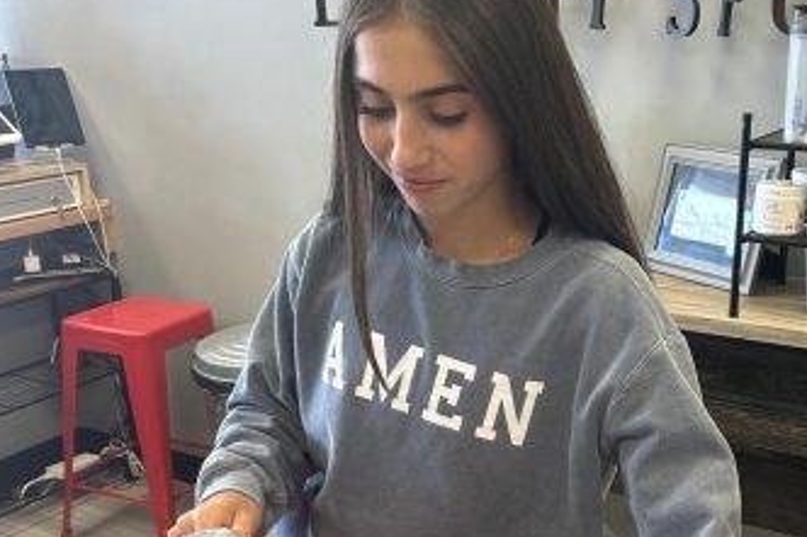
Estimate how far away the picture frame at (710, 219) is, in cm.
210.0
